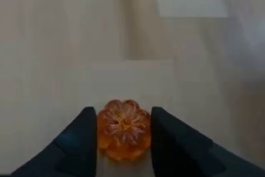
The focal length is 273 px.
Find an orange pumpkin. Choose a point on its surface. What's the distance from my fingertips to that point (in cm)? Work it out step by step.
Where the fingertips would meet: pixel (121, 119), depth ~ 10.9 cm
Orange pumpkin: pixel (124, 129), depth ~ 10.7 cm
Ahead = object depth - fingertip depth = 10.7 - 10.9 = -0.2 cm
Right of the fingertips ~ 0.1 cm
Down from the fingertips ~ 0.4 cm
Distance = sqrt(ahead**2 + right**2 + down**2) = sqrt((-0.2)**2 + 0.1**2 + 0.4**2) = 0.5 cm
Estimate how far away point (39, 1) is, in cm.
13.9
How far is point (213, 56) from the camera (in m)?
0.14
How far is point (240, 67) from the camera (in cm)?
13.5
